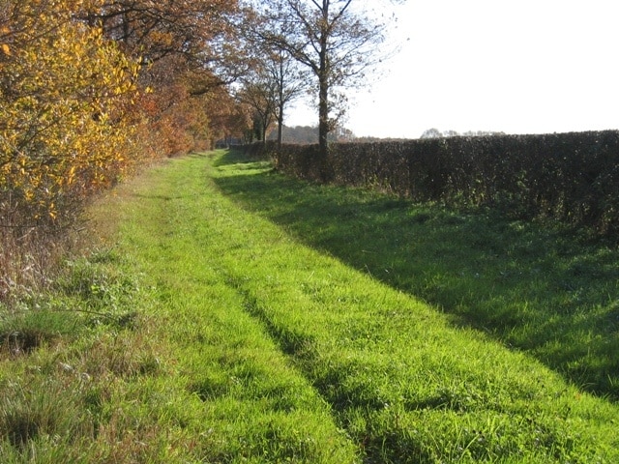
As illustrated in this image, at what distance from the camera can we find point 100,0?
25.2 feet

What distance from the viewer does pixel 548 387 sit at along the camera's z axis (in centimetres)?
424

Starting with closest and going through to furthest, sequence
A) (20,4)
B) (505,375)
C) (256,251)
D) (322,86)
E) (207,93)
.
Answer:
(505,375), (20,4), (256,251), (322,86), (207,93)

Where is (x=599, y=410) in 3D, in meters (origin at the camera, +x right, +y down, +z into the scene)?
(2.27, 1.40, 3.93)

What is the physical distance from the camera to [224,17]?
17500mm

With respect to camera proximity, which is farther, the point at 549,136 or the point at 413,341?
the point at 549,136

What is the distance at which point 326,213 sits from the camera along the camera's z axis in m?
13.7

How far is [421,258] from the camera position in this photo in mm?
8586

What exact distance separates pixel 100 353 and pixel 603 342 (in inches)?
193

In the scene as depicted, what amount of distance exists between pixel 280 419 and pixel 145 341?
6.04 feet

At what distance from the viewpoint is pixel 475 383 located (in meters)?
4.23

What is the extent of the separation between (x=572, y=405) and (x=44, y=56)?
6.85 meters

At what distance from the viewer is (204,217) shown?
13188 millimetres

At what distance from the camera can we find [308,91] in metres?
20.8

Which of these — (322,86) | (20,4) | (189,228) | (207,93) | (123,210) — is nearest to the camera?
(20,4)

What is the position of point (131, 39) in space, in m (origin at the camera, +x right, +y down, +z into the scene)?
(-7.33, -7.92, 20.61)

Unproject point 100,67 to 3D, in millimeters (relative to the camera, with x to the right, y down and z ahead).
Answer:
(-2910, -2292, 6977)

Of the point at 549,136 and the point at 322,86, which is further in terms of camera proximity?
the point at 322,86

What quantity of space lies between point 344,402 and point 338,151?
53.6 ft

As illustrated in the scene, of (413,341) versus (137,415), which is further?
(413,341)

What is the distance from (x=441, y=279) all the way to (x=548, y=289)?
143cm

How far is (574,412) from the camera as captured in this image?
12.6 ft

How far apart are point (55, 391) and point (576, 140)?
9589mm
